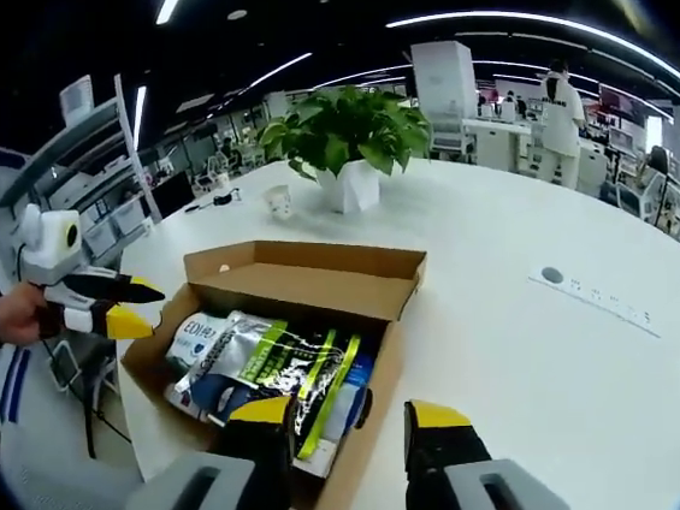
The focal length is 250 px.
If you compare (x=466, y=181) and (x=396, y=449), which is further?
(x=466, y=181)

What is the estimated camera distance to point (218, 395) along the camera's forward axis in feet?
0.586

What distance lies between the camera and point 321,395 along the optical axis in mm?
170

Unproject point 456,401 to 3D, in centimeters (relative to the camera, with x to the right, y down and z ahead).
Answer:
(11.2, 13.7, 19.4)

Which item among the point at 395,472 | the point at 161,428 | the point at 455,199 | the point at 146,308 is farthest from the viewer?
the point at 455,199

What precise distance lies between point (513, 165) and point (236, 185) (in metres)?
2.990

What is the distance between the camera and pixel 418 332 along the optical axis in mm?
278

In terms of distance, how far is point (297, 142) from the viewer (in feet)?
1.678

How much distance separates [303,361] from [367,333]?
5.9cm

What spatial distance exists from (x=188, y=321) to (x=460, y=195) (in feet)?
2.135

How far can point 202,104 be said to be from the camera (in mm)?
4484

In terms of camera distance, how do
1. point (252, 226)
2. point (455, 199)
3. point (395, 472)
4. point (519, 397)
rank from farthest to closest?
1. point (252, 226)
2. point (455, 199)
3. point (519, 397)
4. point (395, 472)

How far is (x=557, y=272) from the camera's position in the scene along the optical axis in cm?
30.1

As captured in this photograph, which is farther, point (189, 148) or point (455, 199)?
point (189, 148)

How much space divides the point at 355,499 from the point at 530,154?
3197 mm

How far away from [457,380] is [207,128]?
22.221ft

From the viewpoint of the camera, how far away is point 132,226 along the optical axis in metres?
1.529

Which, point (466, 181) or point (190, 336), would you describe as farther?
point (466, 181)

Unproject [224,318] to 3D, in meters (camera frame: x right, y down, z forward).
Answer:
(-0.145, 0.076, 0.288)

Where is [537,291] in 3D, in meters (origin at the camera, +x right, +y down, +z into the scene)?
(0.282, 0.044, 0.281)

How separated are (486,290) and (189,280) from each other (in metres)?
0.419

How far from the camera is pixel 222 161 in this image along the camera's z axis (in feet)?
16.546

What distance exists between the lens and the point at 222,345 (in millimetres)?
229
